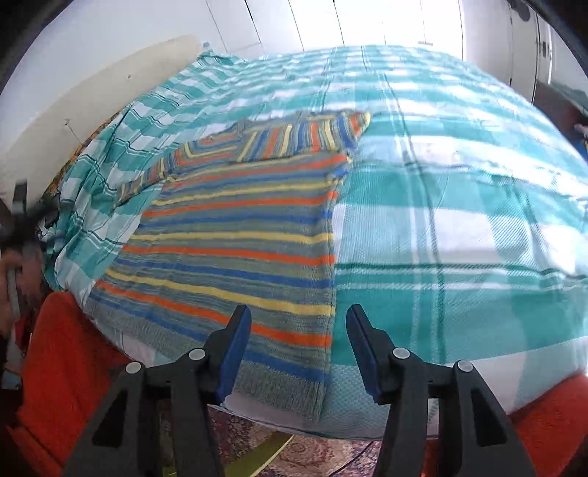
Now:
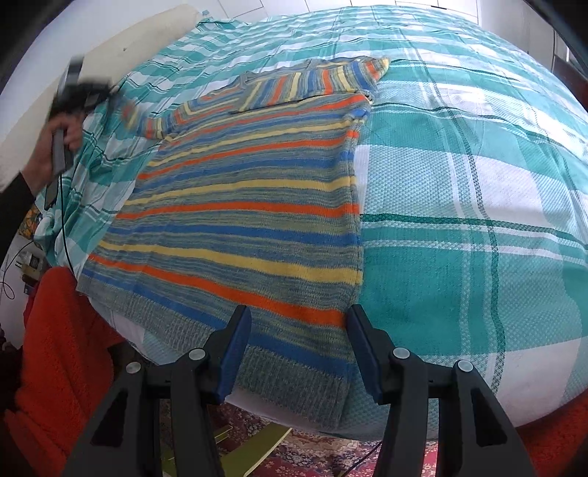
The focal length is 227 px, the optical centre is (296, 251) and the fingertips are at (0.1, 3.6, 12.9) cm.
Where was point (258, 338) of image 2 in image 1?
[257, 355]
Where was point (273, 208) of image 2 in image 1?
[267, 257]
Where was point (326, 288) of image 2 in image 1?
[308, 319]
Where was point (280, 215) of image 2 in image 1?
[273, 263]
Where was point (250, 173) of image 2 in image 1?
[248, 224]
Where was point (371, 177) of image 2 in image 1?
[345, 233]
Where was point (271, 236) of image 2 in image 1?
[266, 279]
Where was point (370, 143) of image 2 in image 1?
[347, 202]
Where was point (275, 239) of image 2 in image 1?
[269, 282]
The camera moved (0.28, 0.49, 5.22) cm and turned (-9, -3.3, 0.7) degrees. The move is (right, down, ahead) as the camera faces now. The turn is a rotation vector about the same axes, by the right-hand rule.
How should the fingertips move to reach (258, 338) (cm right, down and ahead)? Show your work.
In image 1: (257, 355)
Lens distortion: too large to triangulate
Estimated depth ≈ 14.0 cm
Right of the camera ≈ -2.5 cm
Down from the camera ≈ 5.7 cm
From the fingertips = (right, down, depth) − fingertips = (-2.5, 5.7, 14.0) − (0.1, 3.6, 12.9) = (-2.6, 2.1, 1.1) cm
Would closing now pinch that exact spot? no
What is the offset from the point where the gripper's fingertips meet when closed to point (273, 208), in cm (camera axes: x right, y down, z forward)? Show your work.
In image 1: (267, 257)
Lens distortion: too large to triangulate
Estimated depth ≈ 18.7 cm
Right of the camera = (x − centre x) × depth ÷ focal length = (273 − 296) × 18.7 ÷ 227 = -1.9 cm
Down from the camera = (y − centre y) × depth ÷ focal length = (208 − 251) × 18.7 ÷ 227 = -3.5 cm
From the fingertips = (right, down, depth) − fingertips = (-1.9, -3.5, 18.7) − (0.1, 3.6, 12.9) = (-2.0, -7.1, 5.8) cm
Would closing now pinch that exact spot? no
